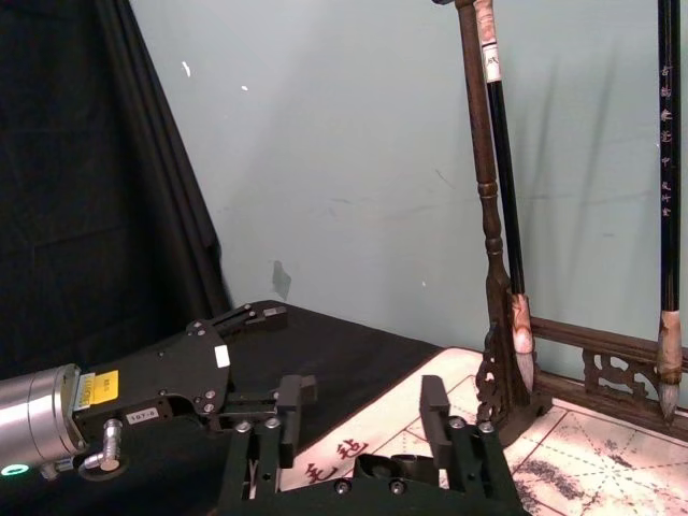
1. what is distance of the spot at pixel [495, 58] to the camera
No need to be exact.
About 24 centimeters.
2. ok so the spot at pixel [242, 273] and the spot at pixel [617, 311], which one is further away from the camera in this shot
I think the spot at pixel [242, 273].
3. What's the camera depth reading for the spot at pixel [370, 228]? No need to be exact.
That's 55 centimeters.
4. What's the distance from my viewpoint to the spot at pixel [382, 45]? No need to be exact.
Estimated at 45 centimeters.
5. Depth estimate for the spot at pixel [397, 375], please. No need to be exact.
Estimated at 47 centimeters.
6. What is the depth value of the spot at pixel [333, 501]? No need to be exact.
It's about 10 centimeters away.
